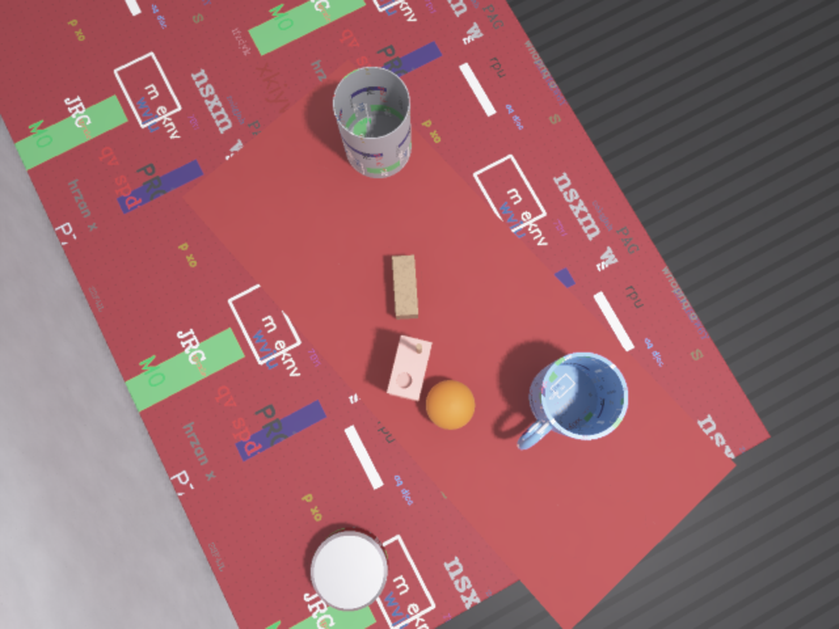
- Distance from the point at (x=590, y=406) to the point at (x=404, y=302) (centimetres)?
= 25.3
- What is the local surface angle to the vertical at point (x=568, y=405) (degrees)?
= 90
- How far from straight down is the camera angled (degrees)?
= 9
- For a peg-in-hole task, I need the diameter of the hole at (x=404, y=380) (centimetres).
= 1.7
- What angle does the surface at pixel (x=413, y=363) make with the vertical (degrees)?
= 90
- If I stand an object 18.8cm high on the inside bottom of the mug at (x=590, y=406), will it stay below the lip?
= no
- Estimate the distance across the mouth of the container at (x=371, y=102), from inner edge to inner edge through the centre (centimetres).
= 8.2
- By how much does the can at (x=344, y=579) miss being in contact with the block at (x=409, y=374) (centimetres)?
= 15.7
